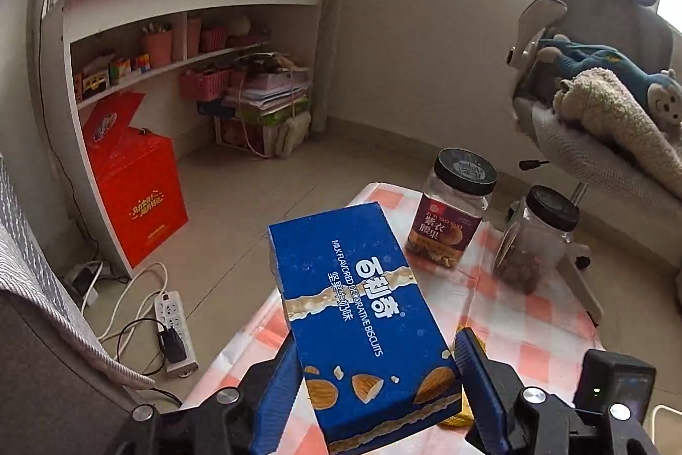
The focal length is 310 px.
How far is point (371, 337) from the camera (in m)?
0.113
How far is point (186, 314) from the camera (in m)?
0.634
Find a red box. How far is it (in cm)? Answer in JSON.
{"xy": [132, 163], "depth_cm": 55.6}
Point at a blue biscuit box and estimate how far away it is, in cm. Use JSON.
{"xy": [381, 371], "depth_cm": 10.6}
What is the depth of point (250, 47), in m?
0.947
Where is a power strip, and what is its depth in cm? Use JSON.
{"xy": [168, 308], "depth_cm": 60.0}
